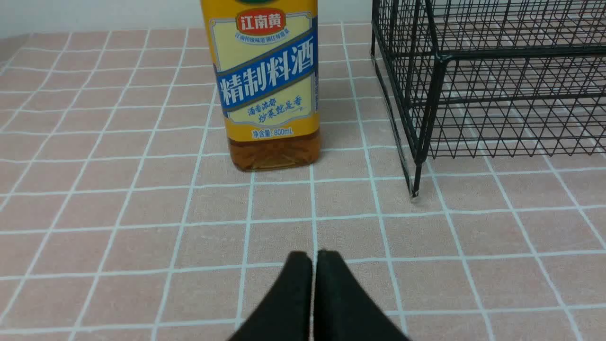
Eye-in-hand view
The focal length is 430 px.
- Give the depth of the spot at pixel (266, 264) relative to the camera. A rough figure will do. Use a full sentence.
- The depth of the spot at pixel (266, 264) is 28 centimeters.
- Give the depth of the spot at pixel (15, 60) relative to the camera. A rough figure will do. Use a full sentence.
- The depth of the spot at pixel (15, 60) is 50 centimeters.
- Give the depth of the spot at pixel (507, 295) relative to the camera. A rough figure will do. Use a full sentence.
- The depth of the spot at pixel (507, 295) is 26 centimeters.
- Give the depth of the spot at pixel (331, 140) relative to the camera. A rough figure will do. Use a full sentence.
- The depth of the spot at pixel (331, 140) is 38 centimeters.
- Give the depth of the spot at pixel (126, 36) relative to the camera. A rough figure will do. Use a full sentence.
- The depth of the spot at pixel (126, 36) is 54 centimeters.
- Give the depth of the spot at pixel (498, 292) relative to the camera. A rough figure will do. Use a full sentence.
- The depth of the spot at pixel (498, 292) is 26 centimeters.
